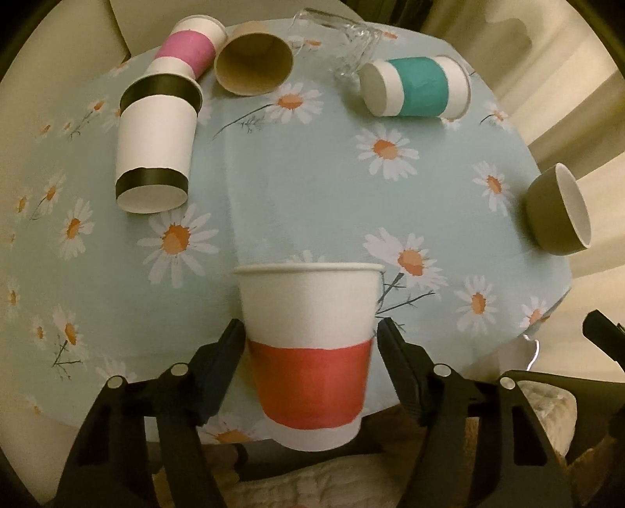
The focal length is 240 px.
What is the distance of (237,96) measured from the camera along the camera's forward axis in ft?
0.606

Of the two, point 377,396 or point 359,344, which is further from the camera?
point 377,396

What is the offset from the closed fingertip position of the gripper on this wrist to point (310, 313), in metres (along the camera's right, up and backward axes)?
(-0.001, 0.017, 0.047)

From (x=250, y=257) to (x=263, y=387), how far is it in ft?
0.288

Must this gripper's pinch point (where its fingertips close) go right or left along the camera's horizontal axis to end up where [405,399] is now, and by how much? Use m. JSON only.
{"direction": "right", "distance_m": 0.033}

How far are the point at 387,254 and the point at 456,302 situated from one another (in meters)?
0.072

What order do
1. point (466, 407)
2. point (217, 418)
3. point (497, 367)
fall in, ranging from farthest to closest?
1. point (497, 367)
2. point (217, 418)
3. point (466, 407)

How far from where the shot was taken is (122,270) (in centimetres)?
14.5

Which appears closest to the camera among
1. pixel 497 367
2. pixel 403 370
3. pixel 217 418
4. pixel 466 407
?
pixel 466 407

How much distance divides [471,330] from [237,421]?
7.63 inches

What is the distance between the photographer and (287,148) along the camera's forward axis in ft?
0.582

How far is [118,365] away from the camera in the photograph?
13.0 centimetres

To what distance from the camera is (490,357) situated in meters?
0.161

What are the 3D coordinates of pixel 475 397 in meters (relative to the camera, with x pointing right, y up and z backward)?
(0.056, -0.047, -0.060)

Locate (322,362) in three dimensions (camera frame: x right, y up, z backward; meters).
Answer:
(0.003, -0.038, -0.085)

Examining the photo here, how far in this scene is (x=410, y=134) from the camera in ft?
0.640

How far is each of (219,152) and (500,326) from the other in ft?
0.947

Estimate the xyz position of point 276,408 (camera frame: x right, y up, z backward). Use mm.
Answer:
(-17, -65, -92)

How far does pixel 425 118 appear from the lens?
203 mm

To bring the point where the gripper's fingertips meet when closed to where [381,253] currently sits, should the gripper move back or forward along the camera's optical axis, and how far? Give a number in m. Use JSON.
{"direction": "forward", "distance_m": 0.038}

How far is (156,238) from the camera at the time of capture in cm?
15.3

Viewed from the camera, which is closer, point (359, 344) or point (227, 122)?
point (359, 344)

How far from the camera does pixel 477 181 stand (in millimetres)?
194

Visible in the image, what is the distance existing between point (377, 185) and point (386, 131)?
6.4 centimetres

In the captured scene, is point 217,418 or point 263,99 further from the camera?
point 263,99

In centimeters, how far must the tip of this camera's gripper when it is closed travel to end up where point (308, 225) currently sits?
7.0

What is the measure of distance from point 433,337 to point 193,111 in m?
0.247
